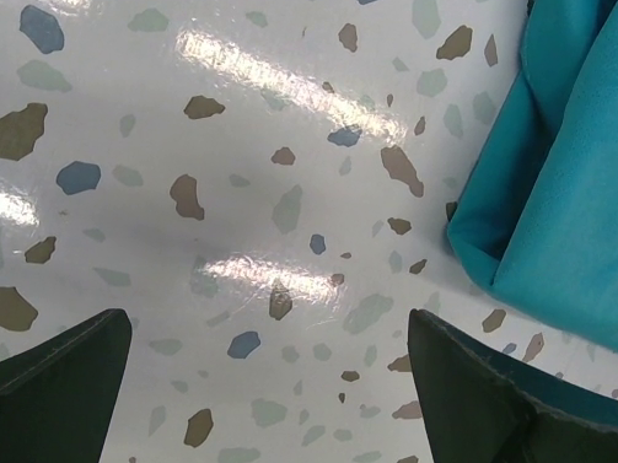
How far is the teal cloth at <564, 224> from my fingertips?
132 mm
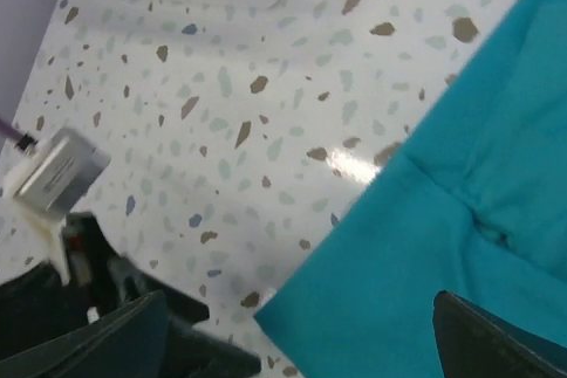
How far is the teal cloth at <521, 203> from my fingertips?
199 mm
